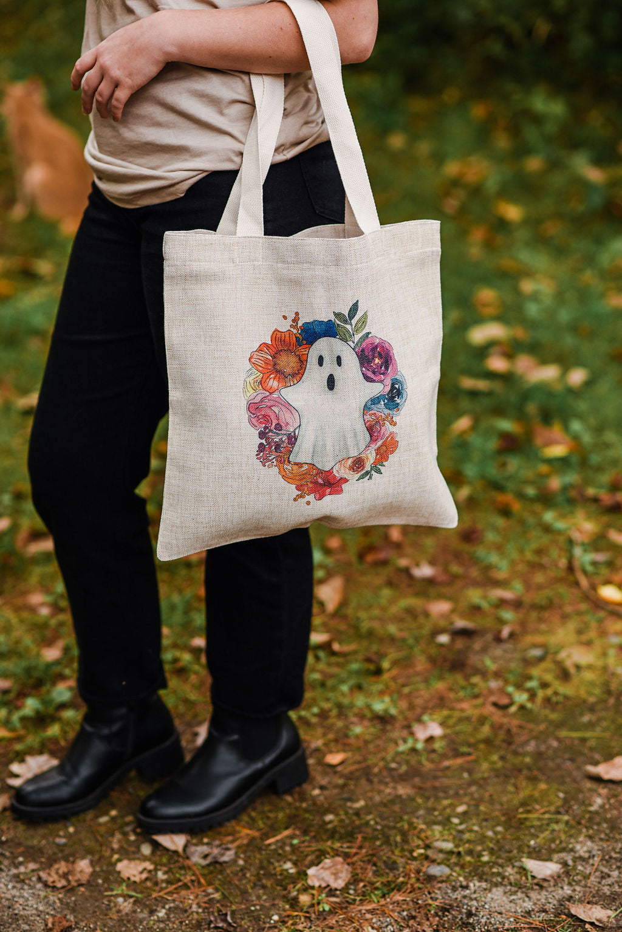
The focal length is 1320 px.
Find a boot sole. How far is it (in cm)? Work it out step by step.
Position in the image: (222, 816)
Opposite edges: (151, 834), (307, 767)
Apparent size = sqrt((307 - 151)^2 + (834 - 767)^2) = 170 px
Actual size: about 24.2 cm
Distance from the camera = focal length * actual size / apparent size = 1320 * 24.2 / 170 = 187.9 cm
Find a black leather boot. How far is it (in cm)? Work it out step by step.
Position in the image: (102, 759)
Opposite edges: (15, 813), (171, 717)
Apparent size = sqrt((171 - 15)^2 + (813 - 717)^2) = 183 px
Actual size: about 26.0 cm
Distance from the camera = focal length * actual size / apparent size = 1320 * 26.0 / 183 = 187.5 cm
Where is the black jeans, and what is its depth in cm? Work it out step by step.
Position in the image: (116, 460)
Opposite edges: (144, 208), (163, 683)
Apparent size = sqrt((163 - 144)^2 + (683 - 208)^2) = 475 px
Actual size: about 62.2 cm
Distance from the camera = focal length * actual size / apparent size = 1320 * 62.2 / 475 = 172.9 cm
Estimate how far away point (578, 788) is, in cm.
189.0
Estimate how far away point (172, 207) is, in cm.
156.2
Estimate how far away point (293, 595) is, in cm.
177.2
